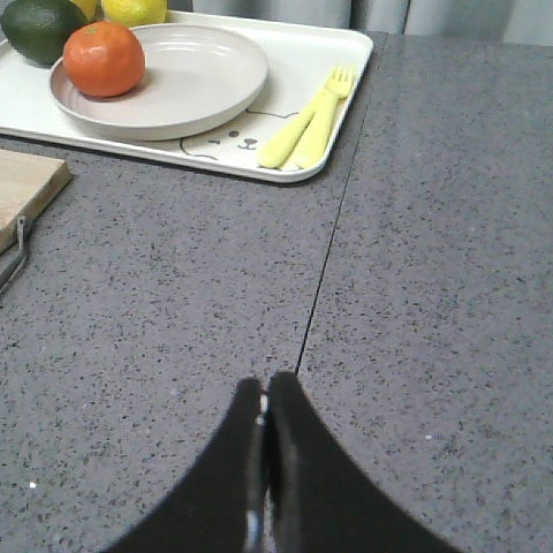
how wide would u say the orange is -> Roughly 6.9 cm
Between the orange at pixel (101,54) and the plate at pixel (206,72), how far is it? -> Roughly 11.6 cm
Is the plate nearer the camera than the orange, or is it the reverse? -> The orange
